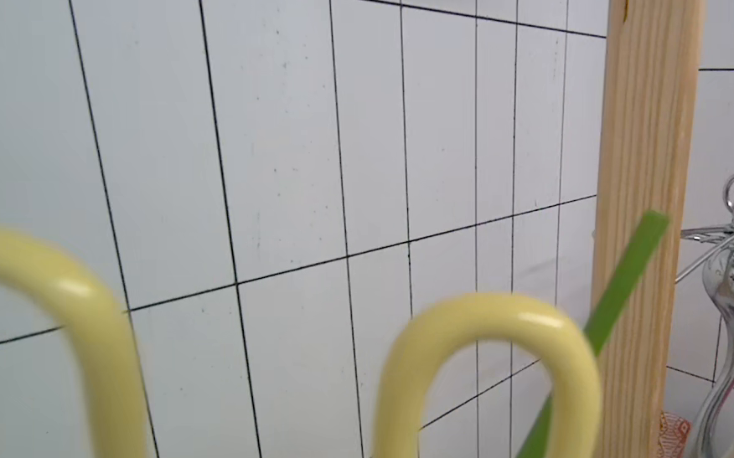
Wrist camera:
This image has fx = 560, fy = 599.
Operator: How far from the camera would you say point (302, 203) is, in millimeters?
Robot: It's roughly 385 mm from the lens.
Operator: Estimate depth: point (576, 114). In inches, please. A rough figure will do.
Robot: 22 in, roughly.
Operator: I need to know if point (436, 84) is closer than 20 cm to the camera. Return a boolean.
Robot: False
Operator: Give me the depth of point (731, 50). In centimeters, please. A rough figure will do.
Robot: The camera is 52 cm from point (731, 50).
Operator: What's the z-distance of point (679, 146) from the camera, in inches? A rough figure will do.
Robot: 10 in from the camera.
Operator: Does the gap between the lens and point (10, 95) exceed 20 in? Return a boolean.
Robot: False
